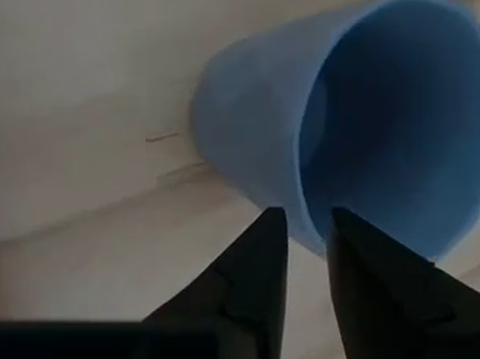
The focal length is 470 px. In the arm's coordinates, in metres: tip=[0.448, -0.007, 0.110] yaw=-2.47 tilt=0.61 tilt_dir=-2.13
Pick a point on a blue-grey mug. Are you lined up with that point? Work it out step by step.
Blue-grey mug: pixel (378, 124)
Where the gripper would land, going straight down: (143, 159)
Error right in the image ≈ 0.084 m
Error up in the image ≈ 0.016 m
Image right, in the arm's axes = (cos(yaw), sin(yaw)) = (cos(-2.47), sin(-2.47)) = (-0.783, -0.622)
Image up, in the arm's axes = (-sin(yaw), cos(yaw)) = (0.622, -0.783)
Move = error right × image right + error up × image up = 0.084 × (-0.783, -0.622) + 0.016 × (0.622, -0.783) = (-0.056, -0.065) m
Goal = tip + move = (0.448, -0.007) + (-0.056, -0.065) = (0.392, -0.072) m
Length of the move = √((-0.056)² + (-0.065)²) = 0.086 m
Lined up (within 0.02 m)? 0.086 ≥ 0.02, so no
